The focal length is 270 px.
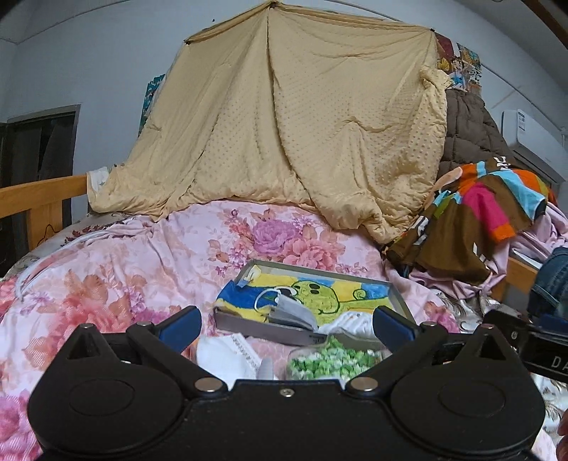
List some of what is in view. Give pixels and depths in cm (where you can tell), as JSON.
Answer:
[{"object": "tan dimpled blanket", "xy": [284, 124], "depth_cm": 93.9}, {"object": "pink floral quilt", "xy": [124, 255], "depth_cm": 45.0}, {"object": "brown padded coat", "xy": [468, 131], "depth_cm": 69.9}, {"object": "air conditioner", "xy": [533, 131]}, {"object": "grey face mask", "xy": [291, 308], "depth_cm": 44.8}, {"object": "wooden bed rail", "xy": [38, 198]}]

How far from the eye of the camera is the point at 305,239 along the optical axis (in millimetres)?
747

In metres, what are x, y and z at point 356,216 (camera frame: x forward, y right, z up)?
(0.740, 0.199, 0.081)

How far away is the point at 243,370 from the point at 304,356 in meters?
0.10

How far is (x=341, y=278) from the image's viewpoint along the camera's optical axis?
65.8cm

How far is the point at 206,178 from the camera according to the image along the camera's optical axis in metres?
0.81

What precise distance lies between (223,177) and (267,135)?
25.7cm

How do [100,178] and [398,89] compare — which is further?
[398,89]

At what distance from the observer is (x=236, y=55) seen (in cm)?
97.0

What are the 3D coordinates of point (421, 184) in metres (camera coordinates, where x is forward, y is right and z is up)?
(0.756, 0.430, 0.194)

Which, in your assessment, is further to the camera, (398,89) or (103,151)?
(103,151)

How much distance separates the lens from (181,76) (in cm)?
99.2

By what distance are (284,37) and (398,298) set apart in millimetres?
1222

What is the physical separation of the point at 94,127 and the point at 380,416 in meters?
1.68

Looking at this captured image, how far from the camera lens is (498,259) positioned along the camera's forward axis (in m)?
0.50

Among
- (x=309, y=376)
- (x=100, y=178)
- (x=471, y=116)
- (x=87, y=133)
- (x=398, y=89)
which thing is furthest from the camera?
(x=87, y=133)

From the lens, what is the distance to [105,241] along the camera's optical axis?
455 mm

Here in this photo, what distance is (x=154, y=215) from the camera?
732 millimetres
